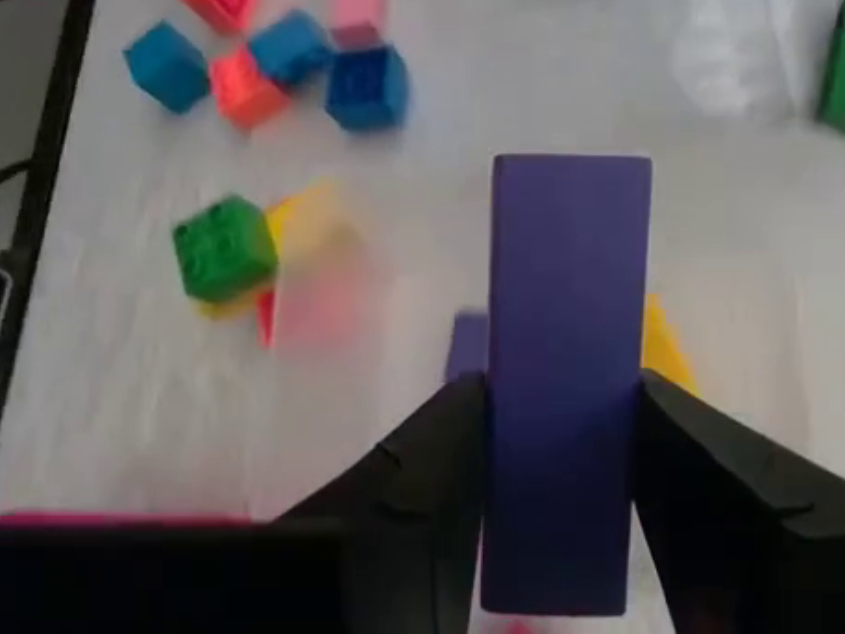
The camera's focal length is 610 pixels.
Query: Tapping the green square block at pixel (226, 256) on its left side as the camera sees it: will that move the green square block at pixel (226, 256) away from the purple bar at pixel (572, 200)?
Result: no
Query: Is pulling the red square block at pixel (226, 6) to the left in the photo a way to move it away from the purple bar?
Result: yes
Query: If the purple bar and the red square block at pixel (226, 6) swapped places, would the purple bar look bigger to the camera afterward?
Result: no
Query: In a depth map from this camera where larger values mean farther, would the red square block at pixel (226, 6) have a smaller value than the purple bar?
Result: no
